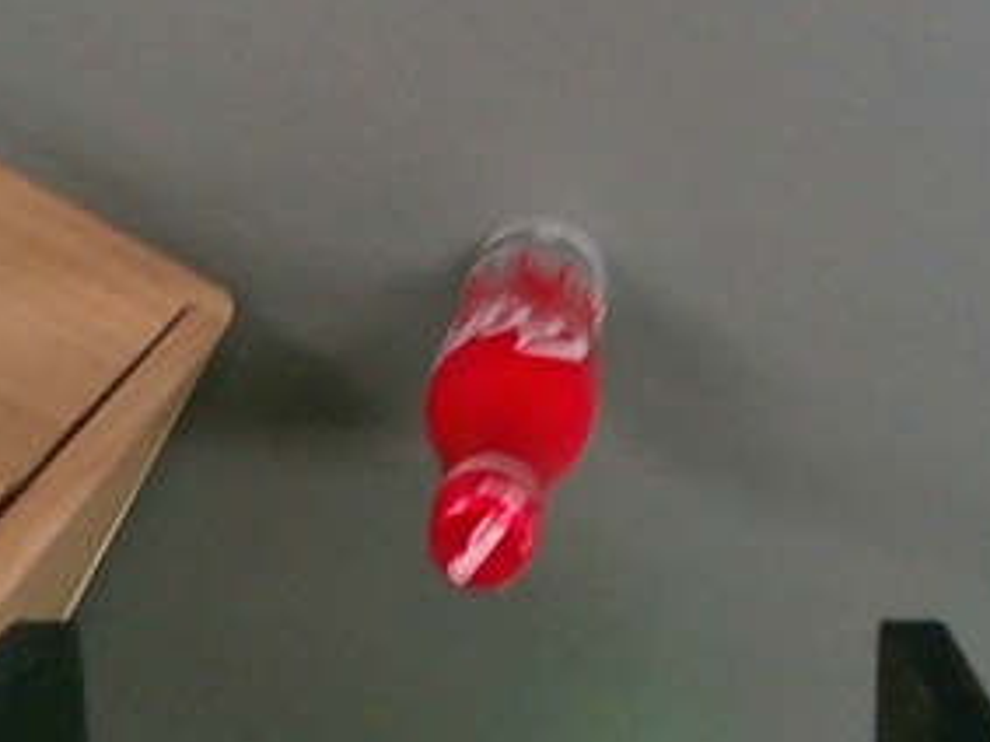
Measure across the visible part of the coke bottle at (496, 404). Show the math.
Real size ≈ 5.3 cm
Endpoints: (424, 401), (595, 409)
Size in pixels = sqrt((595 - 424)^2 + (409 - 401)^2) = 171 px
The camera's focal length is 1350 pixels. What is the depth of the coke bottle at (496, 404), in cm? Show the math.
Depth = focal length * real size / size in pixels = 1350 * 5.3 / 171 = 41.8 cm
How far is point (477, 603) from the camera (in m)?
0.562
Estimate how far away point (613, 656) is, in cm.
56.6
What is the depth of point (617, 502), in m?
0.546
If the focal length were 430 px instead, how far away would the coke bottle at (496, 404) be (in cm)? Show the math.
Depth = focal length * real size / size in pixels = 430 * 5.3 / 171 = 13.3 cm
